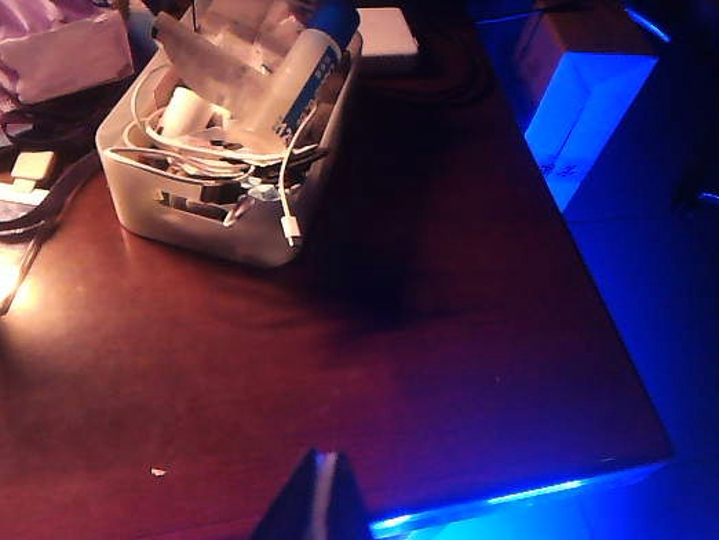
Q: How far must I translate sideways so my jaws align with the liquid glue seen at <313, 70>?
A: I'd say 5.3 centimetres to the left.
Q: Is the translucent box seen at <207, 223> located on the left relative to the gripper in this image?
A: yes
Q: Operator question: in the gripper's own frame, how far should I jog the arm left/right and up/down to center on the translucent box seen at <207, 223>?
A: Move the gripper 12.3 centimetres to the left and 14.9 centimetres down.
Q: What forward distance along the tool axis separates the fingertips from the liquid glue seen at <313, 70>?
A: Something like 43.1 centimetres.
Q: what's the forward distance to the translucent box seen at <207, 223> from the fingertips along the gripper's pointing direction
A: Roughly 32.8 centimetres.
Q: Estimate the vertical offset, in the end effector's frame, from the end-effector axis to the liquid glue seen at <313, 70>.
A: For the arm to point straight at the liquid glue seen at <313, 70>, its up/down shift in the gripper's own frame is 6.6 centimetres down.
